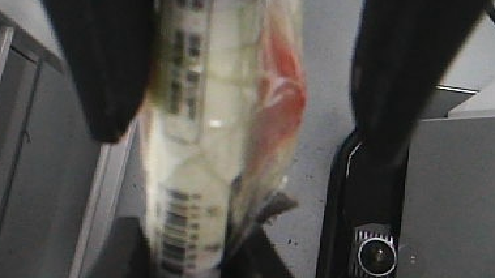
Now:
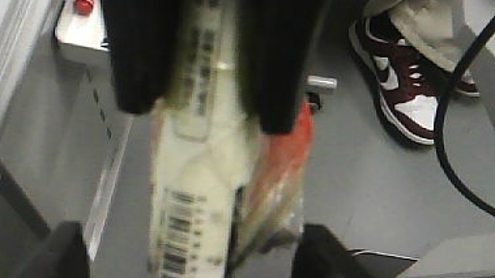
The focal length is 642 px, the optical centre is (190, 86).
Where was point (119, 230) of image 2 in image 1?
hidden
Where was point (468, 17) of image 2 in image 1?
out of view
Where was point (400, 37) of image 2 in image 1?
out of view
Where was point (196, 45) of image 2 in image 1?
moved
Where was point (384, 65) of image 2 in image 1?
out of view
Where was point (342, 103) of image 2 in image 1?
out of view
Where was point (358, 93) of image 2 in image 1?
out of view
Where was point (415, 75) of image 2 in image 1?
out of view
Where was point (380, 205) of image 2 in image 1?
hidden
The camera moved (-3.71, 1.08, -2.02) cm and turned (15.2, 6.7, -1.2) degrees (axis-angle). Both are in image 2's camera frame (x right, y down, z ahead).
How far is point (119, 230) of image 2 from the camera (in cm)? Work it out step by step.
Same point in image 1: hidden, so can't triangulate
Estimated depth ≈ 115.5 cm
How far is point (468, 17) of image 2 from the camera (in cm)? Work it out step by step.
Same point in image 1: out of view, so can't triangulate
Estimated depth ≈ 42.2 cm
